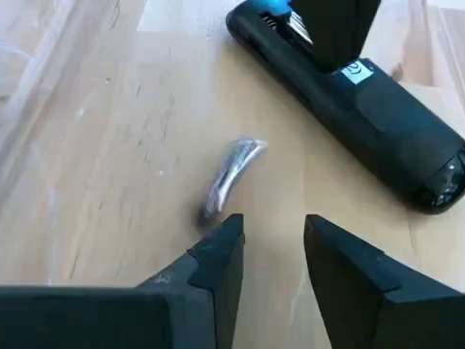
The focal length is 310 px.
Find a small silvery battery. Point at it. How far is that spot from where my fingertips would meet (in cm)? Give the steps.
Where the fingertips would meet: pixel (269, 231), depth ≈ 11.0 cm
Small silvery battery: pixel (230, 176), depth ≈ 12.4 cm
Forward = object depth - fingertip depth = 12.4 - 11.0 = 1.4 cm
Right of the fingertips ≈ -1.4 cm
Down from the fingertips ≈ -1.9 cm
Straight-line distance = √(forward² + right² + down²) = √(1.4² + (-1.4)² + (-1.9)²) = 2.7 cm
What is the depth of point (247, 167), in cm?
12.9
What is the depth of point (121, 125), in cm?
13.5
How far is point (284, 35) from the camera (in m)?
0.143
